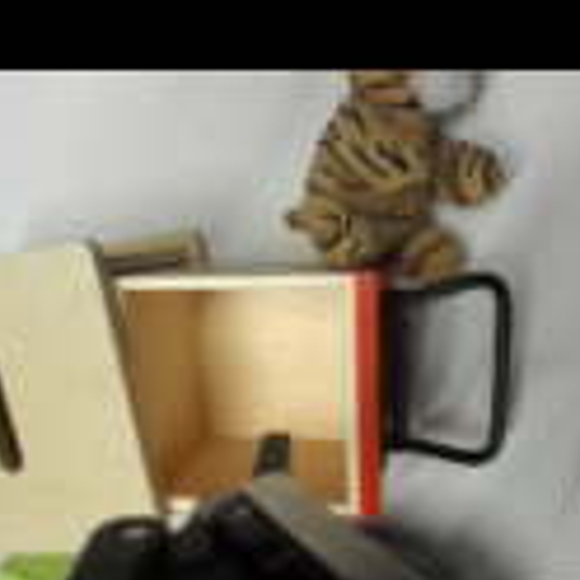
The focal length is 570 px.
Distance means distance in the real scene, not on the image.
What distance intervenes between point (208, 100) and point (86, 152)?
8.9cm

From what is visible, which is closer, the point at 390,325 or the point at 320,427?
the point at 390,325

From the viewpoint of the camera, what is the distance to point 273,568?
0.089 m

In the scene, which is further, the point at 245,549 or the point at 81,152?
the point at 81,152

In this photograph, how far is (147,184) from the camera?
37.2 centimetres

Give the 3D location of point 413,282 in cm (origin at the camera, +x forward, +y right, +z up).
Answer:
(31.6, 6.9, 0.4)

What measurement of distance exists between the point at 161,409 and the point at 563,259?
0.234m

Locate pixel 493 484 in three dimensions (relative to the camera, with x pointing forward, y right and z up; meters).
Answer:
(0.320, 0.122, -0.116)

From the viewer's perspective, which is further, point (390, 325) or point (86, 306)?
point (390, 325)

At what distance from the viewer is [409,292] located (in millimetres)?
312

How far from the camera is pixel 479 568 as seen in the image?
32.6cm

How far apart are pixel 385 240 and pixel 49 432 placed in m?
0.196

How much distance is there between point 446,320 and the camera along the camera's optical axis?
1.055ft

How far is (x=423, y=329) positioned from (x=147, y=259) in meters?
0.163

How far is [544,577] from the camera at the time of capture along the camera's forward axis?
31.4cm

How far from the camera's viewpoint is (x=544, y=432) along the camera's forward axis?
0.309m

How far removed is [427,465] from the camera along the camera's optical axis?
331 mm
